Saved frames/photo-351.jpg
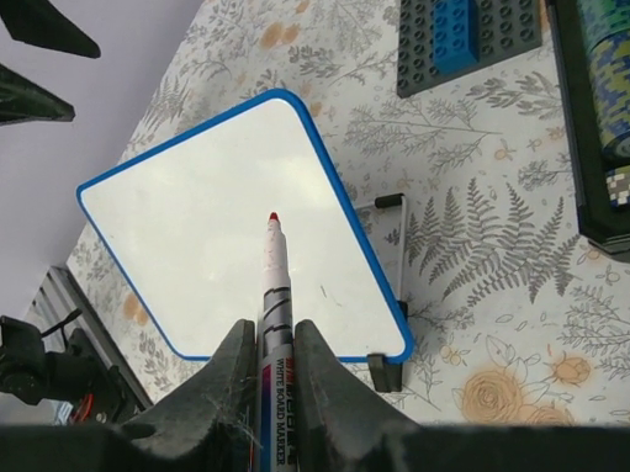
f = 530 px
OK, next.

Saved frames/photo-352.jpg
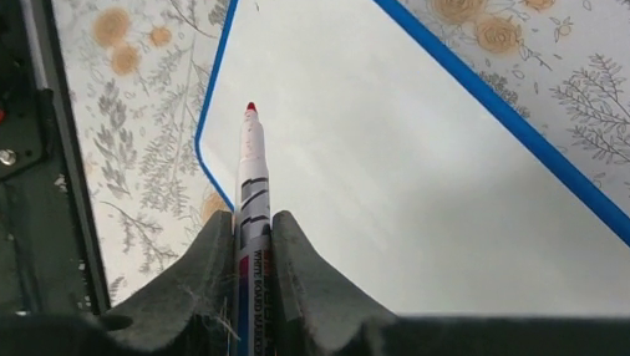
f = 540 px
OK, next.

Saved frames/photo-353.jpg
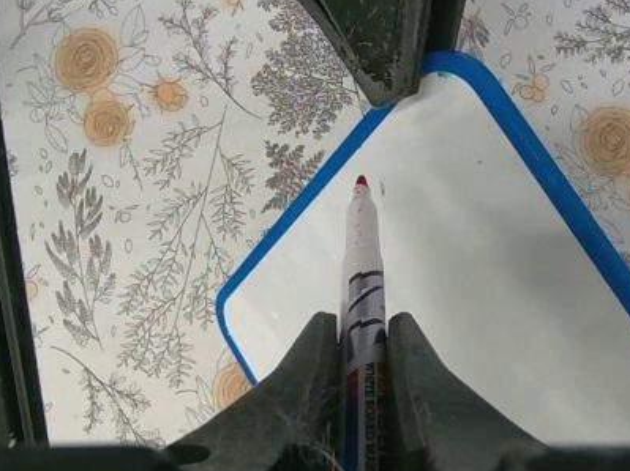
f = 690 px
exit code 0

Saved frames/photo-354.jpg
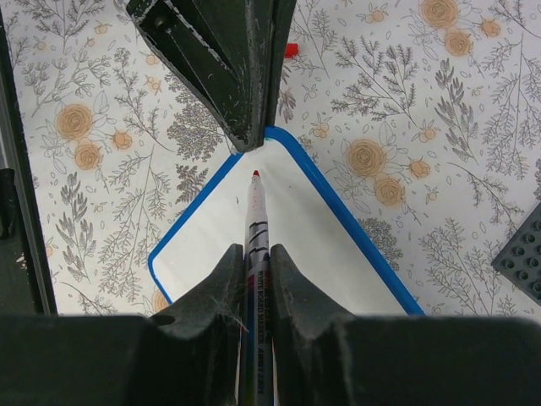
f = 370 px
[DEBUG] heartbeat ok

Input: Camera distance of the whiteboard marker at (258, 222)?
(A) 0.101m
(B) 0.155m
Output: B
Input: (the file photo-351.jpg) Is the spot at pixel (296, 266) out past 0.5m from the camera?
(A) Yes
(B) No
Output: B
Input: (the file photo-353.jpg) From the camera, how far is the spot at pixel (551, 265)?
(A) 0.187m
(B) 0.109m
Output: A
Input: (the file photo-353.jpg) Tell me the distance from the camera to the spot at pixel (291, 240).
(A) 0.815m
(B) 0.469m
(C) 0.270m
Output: C
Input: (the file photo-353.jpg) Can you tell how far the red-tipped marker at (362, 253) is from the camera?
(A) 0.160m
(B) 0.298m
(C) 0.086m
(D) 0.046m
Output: A
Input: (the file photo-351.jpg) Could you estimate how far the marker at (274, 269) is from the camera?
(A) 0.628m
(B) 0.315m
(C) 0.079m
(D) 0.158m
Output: D
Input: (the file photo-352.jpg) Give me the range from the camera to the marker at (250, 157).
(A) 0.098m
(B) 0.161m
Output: B
